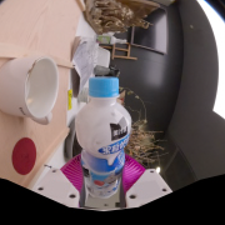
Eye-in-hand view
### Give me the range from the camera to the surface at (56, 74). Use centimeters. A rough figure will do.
I'd estimate 15 cm.

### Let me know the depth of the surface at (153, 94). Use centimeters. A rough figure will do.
I'd estimate 255 cm.

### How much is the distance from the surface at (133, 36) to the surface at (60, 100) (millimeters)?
Roughly 2386 mm.

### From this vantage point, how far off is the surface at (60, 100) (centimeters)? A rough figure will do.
Roughly 35 cm from the viewpoint.

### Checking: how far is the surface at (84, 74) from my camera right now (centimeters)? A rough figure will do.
54 cm or so.

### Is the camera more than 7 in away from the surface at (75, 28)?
yes

